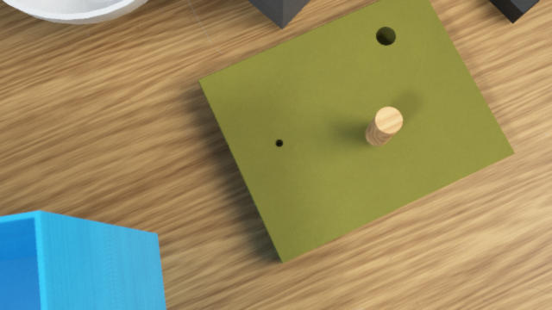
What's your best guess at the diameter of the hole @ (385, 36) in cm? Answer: 1.1 cm
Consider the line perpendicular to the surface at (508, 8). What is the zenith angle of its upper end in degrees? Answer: 90°
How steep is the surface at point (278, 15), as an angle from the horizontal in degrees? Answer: 90°
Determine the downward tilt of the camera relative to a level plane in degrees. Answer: 79°
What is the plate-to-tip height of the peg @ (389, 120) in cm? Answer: 2.9 cm
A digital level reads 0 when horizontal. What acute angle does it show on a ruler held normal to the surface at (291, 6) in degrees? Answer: 0°
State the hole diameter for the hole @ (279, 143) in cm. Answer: 0.4 cm
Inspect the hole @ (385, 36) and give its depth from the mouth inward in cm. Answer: 1.4 cm
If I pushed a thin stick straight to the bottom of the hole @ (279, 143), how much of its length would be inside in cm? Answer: 0.7 cm
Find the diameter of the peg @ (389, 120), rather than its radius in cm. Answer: 1.3 cm
